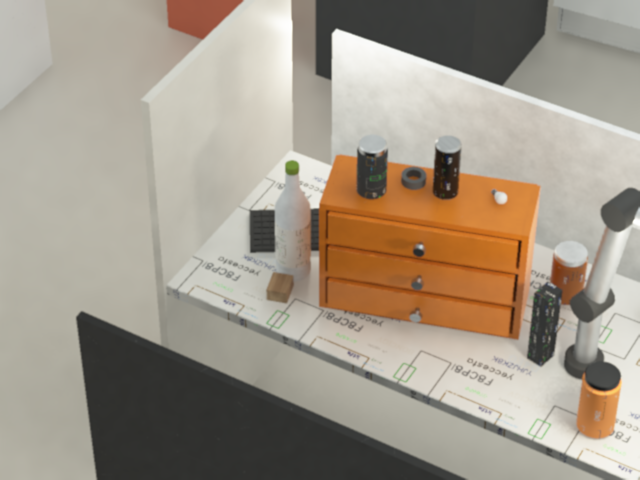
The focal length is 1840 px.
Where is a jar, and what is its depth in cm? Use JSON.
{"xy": [372, 167], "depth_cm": 368.9}
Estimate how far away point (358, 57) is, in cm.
436.0
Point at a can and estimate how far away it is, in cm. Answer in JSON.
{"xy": [447, 167], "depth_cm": 368.8}
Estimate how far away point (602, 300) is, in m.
3.655
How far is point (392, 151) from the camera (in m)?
4.492
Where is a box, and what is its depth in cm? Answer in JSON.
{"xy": [544, 324], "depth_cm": 373.6}
